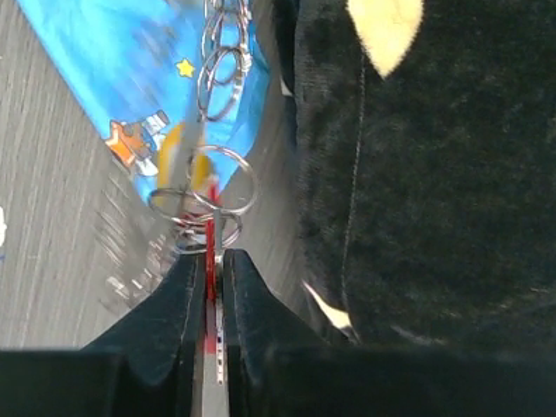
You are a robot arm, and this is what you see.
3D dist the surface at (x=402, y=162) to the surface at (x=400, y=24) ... 69 mm
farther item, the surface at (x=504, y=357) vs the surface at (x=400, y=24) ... the surface at (x=400, y=24)
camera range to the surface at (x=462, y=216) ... 293 mm
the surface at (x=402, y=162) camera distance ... 292 mm
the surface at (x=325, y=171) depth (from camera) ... 318 mm
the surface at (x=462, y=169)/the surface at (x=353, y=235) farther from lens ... the surface at (x=353, y=235)
